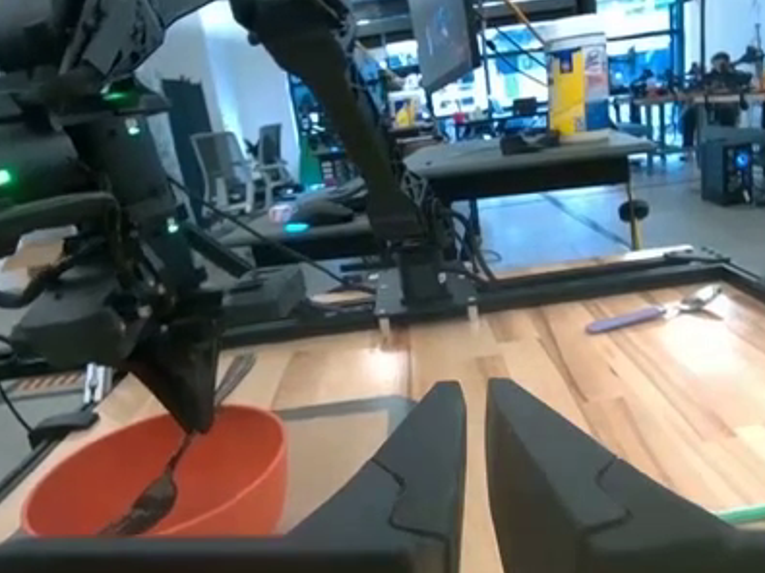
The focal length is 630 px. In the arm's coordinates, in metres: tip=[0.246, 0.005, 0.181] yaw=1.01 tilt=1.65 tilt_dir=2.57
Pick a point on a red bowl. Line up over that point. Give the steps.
Red bowl: at (237, 465)
Going straight down, the gripper lands: below the picture
Offset right in the picture ≈ -0.158 m
Offset up in the picture ≈ 0.275 m
Picture right, in the arm's axes = (cos(yaw), sin(yaw)) = (cos(1.01), sin(1.01)) = (0.532, 0.847)
Picture up, in the arm's axes = (-sin(yaw), cos(yaw)) = (-0.847, 0.532)
Move = offset right * picture right + offset up * picture up = -0.158 * (0.532, 0.847) + 0.275 * (-0.847, 0.532) = (-0.317, 0.012) m
New position = tip + move = (0.246, 0.005) + (-0.317, 0.012) = (-0.071, 0.017) m
Distance to move = sqrt((-0.317)^2 + 0.012^2) = 0.317 m
Lined up before moving (within 0.02 m)? 0.317 >= 0.02, so no
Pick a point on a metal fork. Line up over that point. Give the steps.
Metal fork: at (157, 500)
Going straight down, the gripper lands: below the picture
Offset right in the picture ≈ -0.205 m
Offset up in the picture ≈ 0.253 m
Picture right, in the arm's axes = (cos(yaw), sin(yaw)) = (cos(1.01), sin(1.01)) = (0.532, 0.847)
Picture up, in the arm's axes = (-sin(yaw), cos(yaw)) = (-0.847, 0.532)
Move = offset right * picture right + offset up * picture up = -0.205 * (0.532, 0.847) + 0.253 * (-0.847, 0.532) = (-0.323, -0.039) m
New position = tip + move = (0.246, 0.005) + (-0.323, -0.039) = (-0.077, -0.034) m
Distance to move = sqrt((-0.323)^2 + (-0.039)^2) = 0.325 m
Lined up before moving (within 0.02 m)? 0.325 >= 0.02, so no
